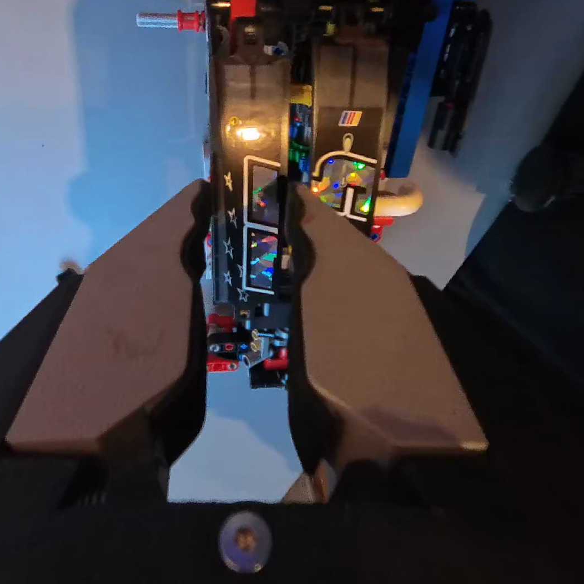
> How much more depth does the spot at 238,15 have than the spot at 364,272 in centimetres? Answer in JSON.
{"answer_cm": 2.6}
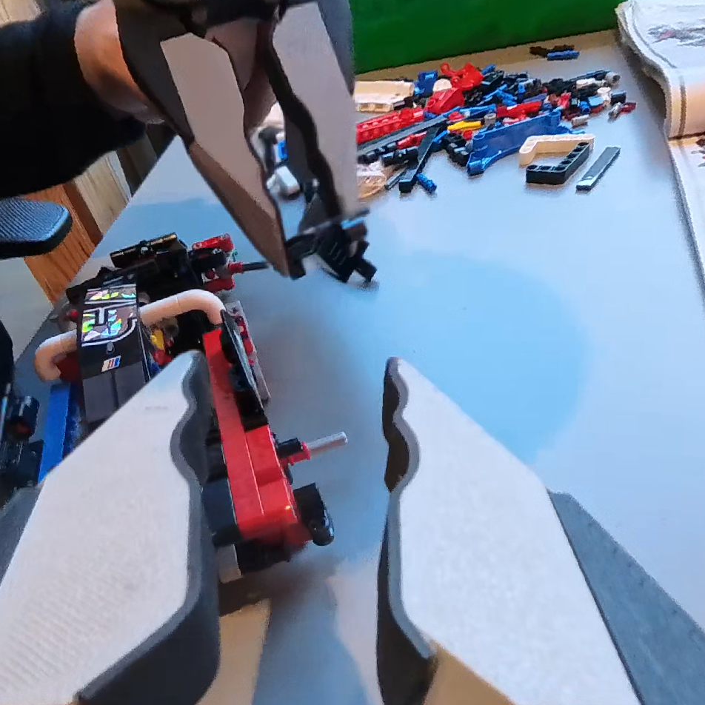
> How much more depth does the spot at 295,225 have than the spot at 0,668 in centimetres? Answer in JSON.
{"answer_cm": 35.1}
